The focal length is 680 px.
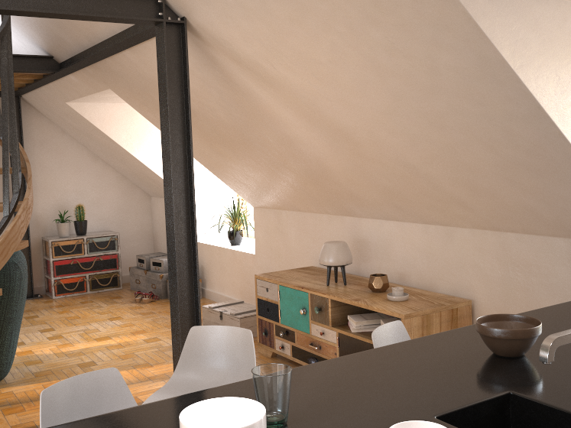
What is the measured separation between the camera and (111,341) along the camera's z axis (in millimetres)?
5981

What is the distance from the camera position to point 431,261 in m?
4.55

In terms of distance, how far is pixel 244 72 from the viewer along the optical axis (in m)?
4.04

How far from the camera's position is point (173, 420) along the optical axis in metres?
1.77

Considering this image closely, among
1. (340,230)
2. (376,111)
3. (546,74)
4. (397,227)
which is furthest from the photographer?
(340,230)

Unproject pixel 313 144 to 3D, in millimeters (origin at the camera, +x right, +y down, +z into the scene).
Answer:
(180, -457, 4414)

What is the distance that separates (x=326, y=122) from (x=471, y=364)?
2.19 metres

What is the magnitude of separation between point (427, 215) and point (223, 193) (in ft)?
13.0

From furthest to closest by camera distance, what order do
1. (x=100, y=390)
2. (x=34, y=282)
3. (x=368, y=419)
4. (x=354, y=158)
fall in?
(x=34, y=282) → (x=354, y=158) → (x=100, y=390) → (x=368, y=419)

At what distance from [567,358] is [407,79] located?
1506 millimetres

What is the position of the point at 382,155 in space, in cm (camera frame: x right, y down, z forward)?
(57, -35, 400)

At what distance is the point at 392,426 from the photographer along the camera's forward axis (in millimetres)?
1511

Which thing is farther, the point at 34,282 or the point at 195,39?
the point at 34,282

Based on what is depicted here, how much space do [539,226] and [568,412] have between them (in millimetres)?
2142

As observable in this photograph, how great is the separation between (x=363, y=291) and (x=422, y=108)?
169cm

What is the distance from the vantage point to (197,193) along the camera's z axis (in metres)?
7.83

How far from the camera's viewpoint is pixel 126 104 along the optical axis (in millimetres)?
7317

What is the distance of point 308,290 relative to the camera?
4776 mm

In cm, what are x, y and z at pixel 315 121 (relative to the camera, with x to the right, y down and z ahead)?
(18, -56, 410)

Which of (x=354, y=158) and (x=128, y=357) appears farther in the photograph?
(x=128, y=357)

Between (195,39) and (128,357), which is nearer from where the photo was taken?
(195,39)

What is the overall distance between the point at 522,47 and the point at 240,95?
2.08 meters

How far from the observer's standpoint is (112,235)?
8.22 meters
